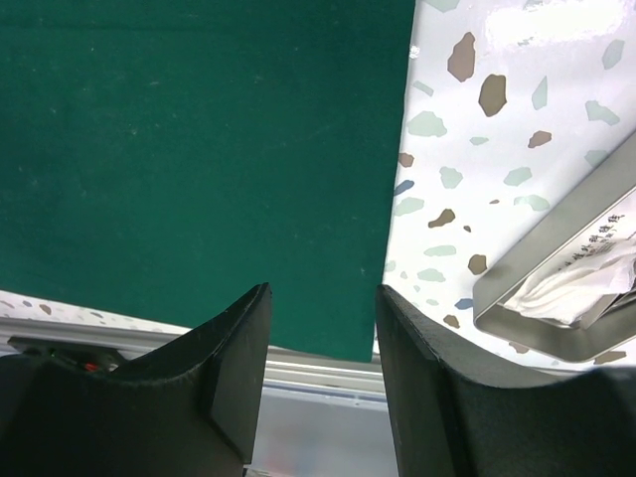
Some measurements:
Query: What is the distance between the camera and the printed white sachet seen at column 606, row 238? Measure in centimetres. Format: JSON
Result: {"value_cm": 21.1}
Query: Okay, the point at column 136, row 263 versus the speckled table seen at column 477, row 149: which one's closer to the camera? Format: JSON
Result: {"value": "speckled table seen at column 477, row 149"}
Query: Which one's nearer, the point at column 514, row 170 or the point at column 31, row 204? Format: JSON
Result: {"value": "point at column 514, row 170"}
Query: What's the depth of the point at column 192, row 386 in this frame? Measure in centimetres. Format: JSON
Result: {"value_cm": 6.4}
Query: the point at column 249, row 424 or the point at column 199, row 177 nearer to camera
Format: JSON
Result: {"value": "point at column 249, row 424"}
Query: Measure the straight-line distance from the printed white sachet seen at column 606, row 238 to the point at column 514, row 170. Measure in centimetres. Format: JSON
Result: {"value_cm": 6.4}
